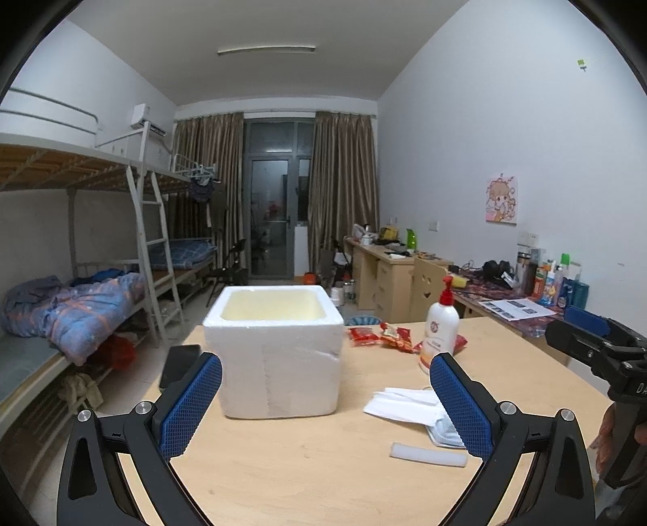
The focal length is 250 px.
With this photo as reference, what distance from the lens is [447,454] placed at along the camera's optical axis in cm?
24.1

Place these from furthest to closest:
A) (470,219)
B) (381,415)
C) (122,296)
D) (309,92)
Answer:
(309,92), (470,219), (122,296), (381,415)

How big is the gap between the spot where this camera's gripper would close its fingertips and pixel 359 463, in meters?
0.23

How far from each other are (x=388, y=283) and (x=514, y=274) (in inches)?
38.30

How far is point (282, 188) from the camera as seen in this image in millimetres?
3685

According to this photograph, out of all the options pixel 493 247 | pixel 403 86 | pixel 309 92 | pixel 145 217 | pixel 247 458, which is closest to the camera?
pixel 247 458

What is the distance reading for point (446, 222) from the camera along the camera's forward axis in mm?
1947

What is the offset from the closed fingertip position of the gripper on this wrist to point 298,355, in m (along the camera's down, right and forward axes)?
(0.059, -0.034, 0.175)

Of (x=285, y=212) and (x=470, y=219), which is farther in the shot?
(x=285, y=212)

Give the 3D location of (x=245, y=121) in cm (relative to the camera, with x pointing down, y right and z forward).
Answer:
(-256.9, -129.0, 326.9)

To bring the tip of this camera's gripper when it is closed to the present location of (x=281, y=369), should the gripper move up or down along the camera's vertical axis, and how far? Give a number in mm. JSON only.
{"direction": "down", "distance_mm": 79}

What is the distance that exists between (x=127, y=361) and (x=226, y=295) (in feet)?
5.16

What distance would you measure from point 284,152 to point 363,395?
3940 mm

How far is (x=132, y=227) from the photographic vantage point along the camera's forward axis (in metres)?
2.45

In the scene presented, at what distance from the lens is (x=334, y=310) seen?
348 mm

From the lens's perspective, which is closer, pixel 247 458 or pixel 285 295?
pixel 247 458

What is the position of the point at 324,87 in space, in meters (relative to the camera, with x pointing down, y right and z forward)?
(-2.979, -0.019, 2.980)

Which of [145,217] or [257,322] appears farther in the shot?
[145,217]

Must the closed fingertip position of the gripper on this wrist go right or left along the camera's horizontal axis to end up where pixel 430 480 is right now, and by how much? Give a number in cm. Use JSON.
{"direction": "right", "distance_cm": 13.0}

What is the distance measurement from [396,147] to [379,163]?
688mm

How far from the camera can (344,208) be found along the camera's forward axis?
3.68 metres

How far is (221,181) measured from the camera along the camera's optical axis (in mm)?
3334

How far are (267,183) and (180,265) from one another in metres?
1.88

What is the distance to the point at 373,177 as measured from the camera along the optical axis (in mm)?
3601

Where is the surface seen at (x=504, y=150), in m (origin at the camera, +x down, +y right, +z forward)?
(-0.837, 1.147, 1.121)

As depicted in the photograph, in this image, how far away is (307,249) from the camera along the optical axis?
3892 mm

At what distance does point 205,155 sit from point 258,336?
3968 mm
